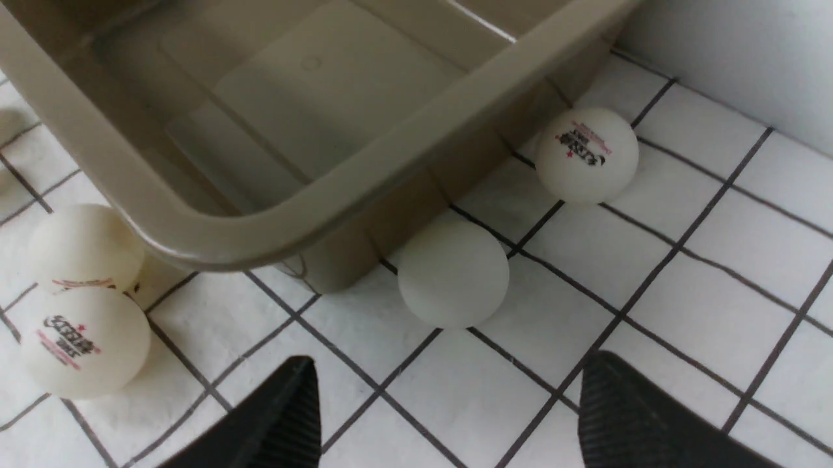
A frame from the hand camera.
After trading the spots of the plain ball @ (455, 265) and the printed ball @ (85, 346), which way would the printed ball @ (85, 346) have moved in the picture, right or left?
Right
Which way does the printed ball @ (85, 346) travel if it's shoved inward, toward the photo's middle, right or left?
Right
